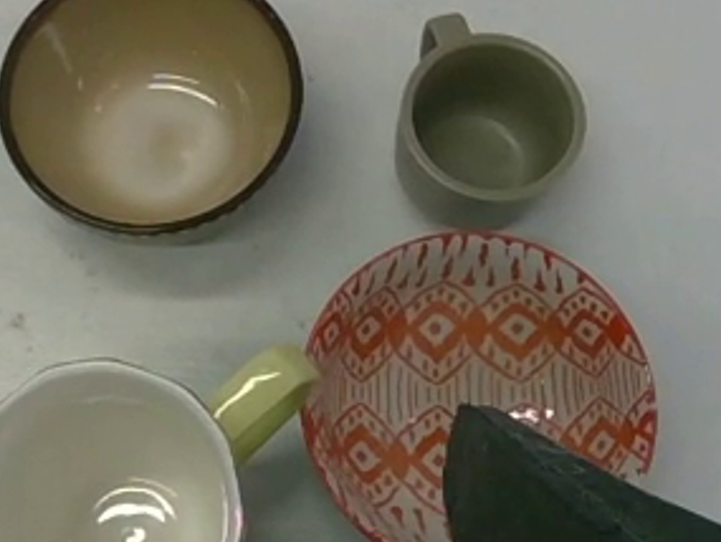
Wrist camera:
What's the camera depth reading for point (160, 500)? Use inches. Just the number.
13.3
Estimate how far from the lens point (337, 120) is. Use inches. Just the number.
18.3
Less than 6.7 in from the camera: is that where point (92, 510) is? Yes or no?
No
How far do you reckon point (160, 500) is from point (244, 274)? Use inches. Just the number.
4.9
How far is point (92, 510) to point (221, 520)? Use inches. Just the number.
2.1
